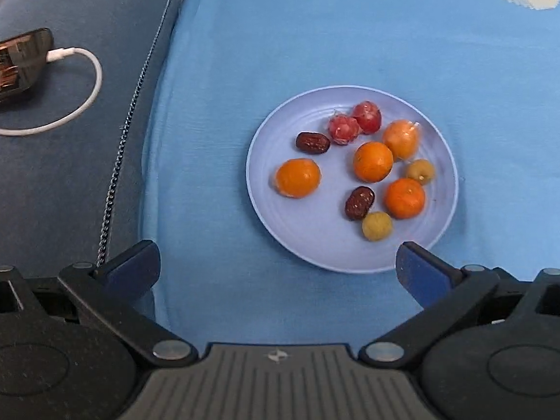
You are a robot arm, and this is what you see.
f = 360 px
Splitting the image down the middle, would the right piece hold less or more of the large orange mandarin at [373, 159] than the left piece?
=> more
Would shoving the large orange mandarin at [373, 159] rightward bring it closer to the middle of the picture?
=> no
